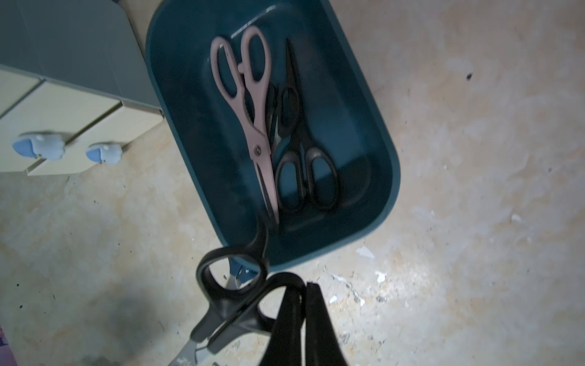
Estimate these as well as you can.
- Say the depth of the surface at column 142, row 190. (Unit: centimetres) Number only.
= 28
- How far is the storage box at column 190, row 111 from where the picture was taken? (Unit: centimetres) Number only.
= 21
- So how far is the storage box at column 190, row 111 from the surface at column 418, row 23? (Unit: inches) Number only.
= 9
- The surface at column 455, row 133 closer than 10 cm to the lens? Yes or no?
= no
